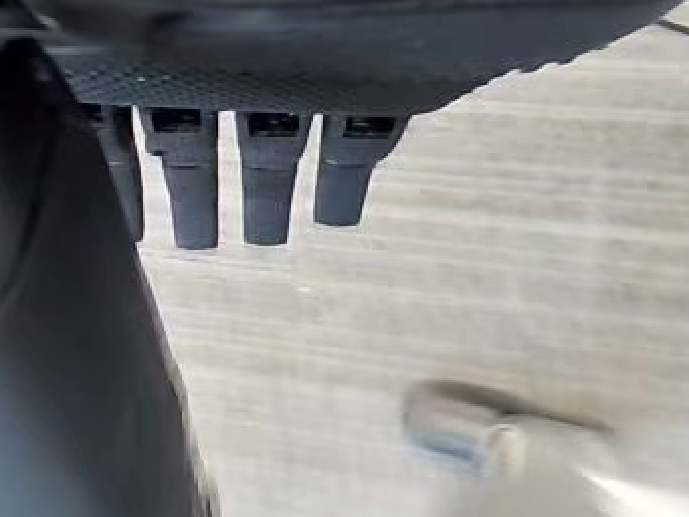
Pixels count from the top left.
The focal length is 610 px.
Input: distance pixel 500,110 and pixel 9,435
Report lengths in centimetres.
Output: About 60 centimeters.
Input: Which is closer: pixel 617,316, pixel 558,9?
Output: Pixel 558,9.
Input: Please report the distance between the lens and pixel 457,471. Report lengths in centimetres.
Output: About 59 centimeters.
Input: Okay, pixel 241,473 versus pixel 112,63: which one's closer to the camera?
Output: Pixel 112,63.
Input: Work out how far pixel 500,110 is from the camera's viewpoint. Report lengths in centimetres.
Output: About 60 centimeters.
